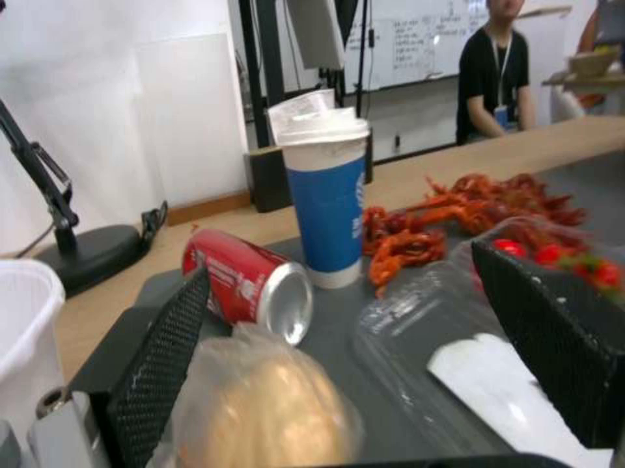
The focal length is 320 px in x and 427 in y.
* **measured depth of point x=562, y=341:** 77 mm
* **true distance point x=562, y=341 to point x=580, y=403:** 11 mm
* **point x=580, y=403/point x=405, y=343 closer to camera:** point x=580, y=403
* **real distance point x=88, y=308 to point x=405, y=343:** 384 mm
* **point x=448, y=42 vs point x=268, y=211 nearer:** point x=268, y=211
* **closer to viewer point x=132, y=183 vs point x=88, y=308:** point x=88, y=308
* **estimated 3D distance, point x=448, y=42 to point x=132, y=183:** 2966 mm
